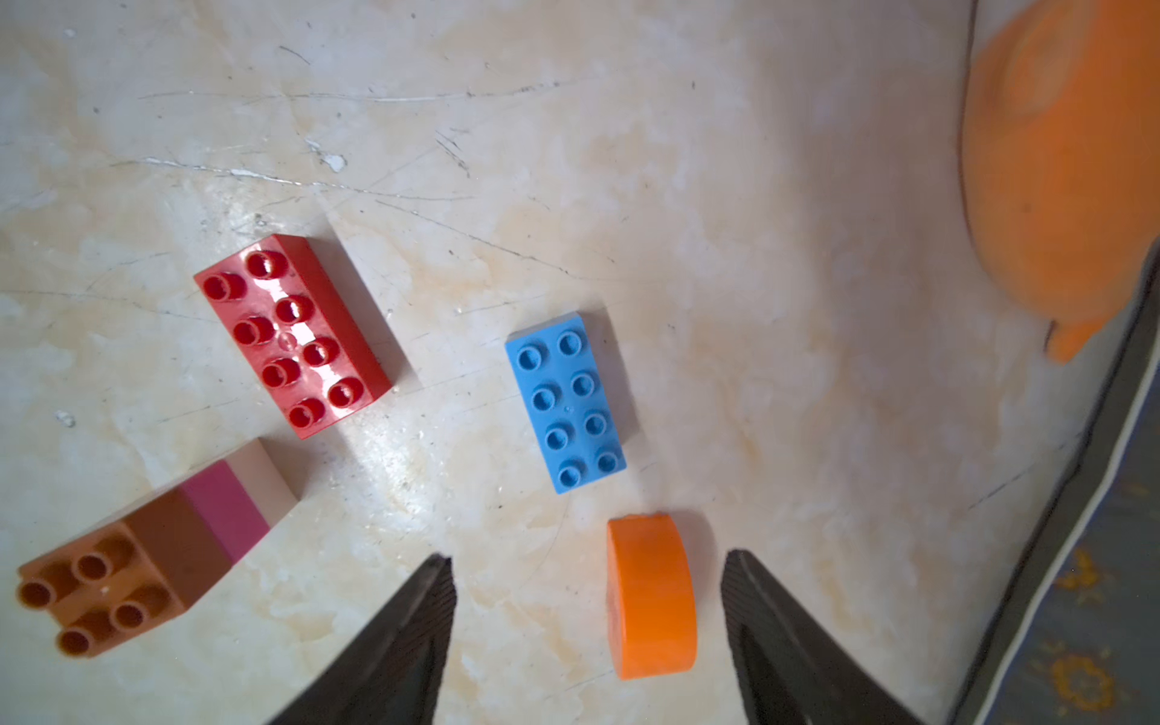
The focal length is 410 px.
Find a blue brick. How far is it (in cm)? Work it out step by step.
Position in the image: (567, 402)
Opposite edges: (541, 326), (593, 481)
Apparent size = √((593 − 541)² + (481 − 326)²) = 163 px
Actual size ≈ 6.5 cm
Depth = focal length × actual size / apparent size = 410 × 6.5 / 163 = 16.3 cm
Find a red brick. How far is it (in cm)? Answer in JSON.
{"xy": [292, 335], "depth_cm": 14.7}
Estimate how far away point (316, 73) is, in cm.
15.0
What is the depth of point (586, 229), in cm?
17.2
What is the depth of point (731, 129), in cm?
17.1
